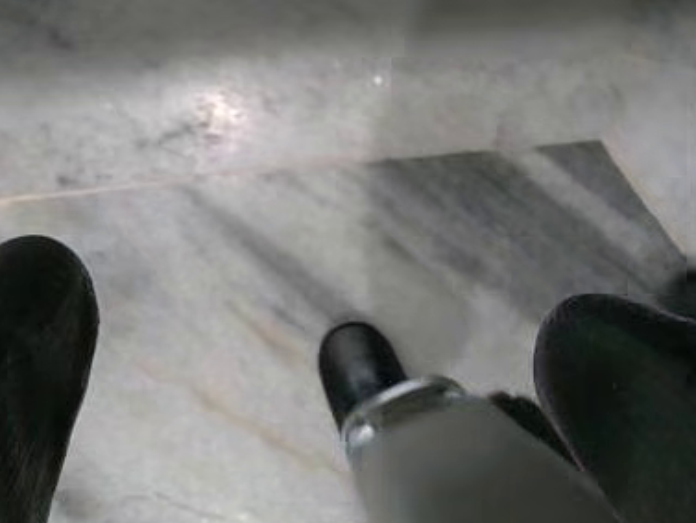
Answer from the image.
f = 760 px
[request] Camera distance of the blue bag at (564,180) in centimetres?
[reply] Not in view
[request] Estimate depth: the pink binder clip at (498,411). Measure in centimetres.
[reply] No pink binder clip visible
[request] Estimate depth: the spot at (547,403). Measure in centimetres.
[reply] 10.7
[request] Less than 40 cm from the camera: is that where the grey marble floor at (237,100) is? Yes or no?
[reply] No
